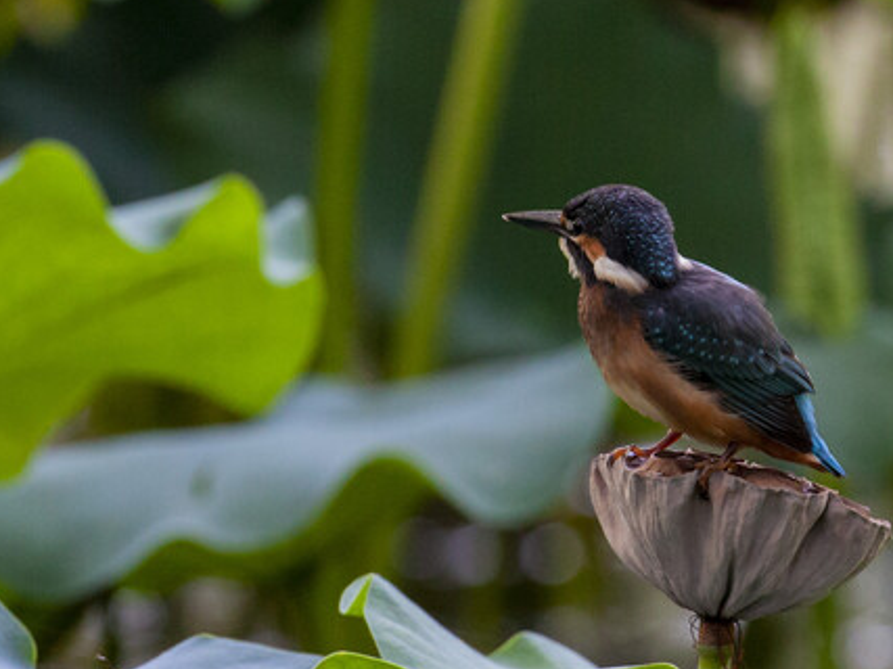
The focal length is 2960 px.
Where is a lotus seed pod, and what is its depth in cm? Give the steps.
Position in the image: (730, 534)
Edge pixels: (590, 500), (873, 559)
Size in the image = √((873 - 590)² + (559 - 500)²) = 289 px
True size ≈ 9.2 cm
Distance from the camera = focal length · true size / size in the image = 2960 · 9.2 / 289 = 94.2 cm
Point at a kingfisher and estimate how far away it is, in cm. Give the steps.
Position in the image: (682, 333)
Edge pixels: (561, 208), (831, 473)
Size in the image = √((831 - 561)² + (473 - 208)²) = 378 px
True size ≈ 12.2 cm
Distance from the camera = focal length · true size / size in the image = 2960 · 12.2 / 378 = 95.5 cm
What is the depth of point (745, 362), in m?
0.947
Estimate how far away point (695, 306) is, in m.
0.948
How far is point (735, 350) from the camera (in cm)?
94.4
